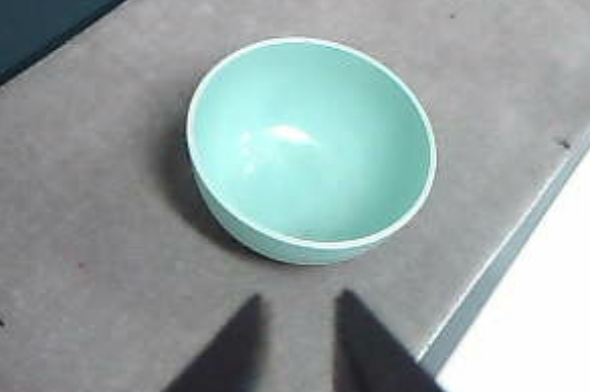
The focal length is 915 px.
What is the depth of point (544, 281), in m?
0.473
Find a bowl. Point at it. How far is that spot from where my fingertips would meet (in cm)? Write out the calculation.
Where the fingertips would meet: pixel (311, 320), depth: about 12.3 cm
Bowl: pixel (310, 144), depth: about 49.1 cm
Forward = object depth - fingertip depth = 49.1 - 12.3 = 36.8 cm
Right of the fingertips: about 0.2 cm
Down from the fingertips: about -0.6 cm
Straight-line distance = sqrt(forward^2 + right^2 + down^2) = sqrt(36.8^2 + 0.2^2 + (-0.6)^2) = 36.8 cm
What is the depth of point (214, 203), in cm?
42.5
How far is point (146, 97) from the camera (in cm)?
49.5
